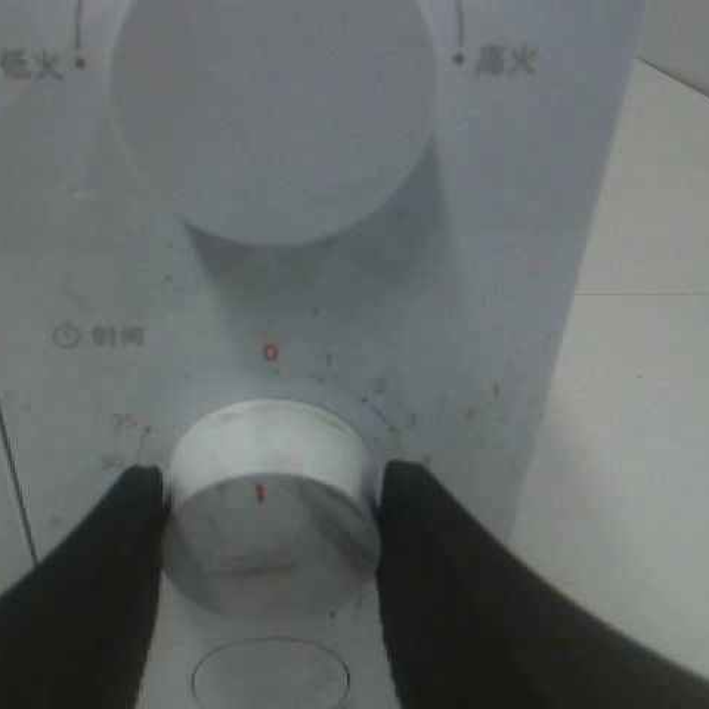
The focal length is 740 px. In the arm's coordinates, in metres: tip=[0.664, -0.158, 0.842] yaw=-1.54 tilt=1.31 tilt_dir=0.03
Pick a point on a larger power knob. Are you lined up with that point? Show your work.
Larger power knob: pixel (275, 111)
Spot straight below the gripper: (267, 517)
Error right in the picture ~ -0.001 m
Error up in the picture ~ 0.003 m
Picture right, in the arm's axes = (cos(yaw), sin(yaw)) = (cos(-1.54), sin(-1.54)) = (0.031, -1.000)
Picture up, in the arm's axes = (-sin(yaw), cos(yaw)) = (1.000, 0.031)
Move = error right * picture right + error up * picture up = -0.001 * (0.031, -1.000) + 0.003 * (1.000, 0.031) = (0.003, 0.001) m
Target = tip + move = (0.664, -0.158) + (0.003, 0.001) = (0.667, -0.157) m
Length of the move = sqrt(0.003**2 + 0.001**2) = 0.003 m
Lined up (within 0.02 m)? 0.003 < 0.02, so yes
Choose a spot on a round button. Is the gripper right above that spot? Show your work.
Round button: pixel (271, 681)
Spot straight below the gripper: (267, 517)
Error right in the picture ~ 0.004 m
Error up in the picture ~ 0.010 m, ignoring height (the point only appears below the landing spot because of the viewpoint)
Picture right, in the arm's axes = (cos(yaw), sin(yaw)) = (cos(-1.54), sin(-1.54)) = (0.031, -1.000)
Picture up, in the arm's axes = (-sin(yaw), cos(yaw)) = (1.000, 0.031)
Move = error right * picture right + error up * picture up = 0.004 * (0.031, -1.000) + 0.010 * (1.000, 0.031) = (0.010, -0.004) m
Target = tip + move = (0.664, -0.158) + (0.010, -0.004) = (0.674, -0.162) m
Length of the move = sqrt(0.010**2 + (-0.004)**2) = 0.011 m
Lined up (within 0.02 m)? 0.011 < 0.02, so yes
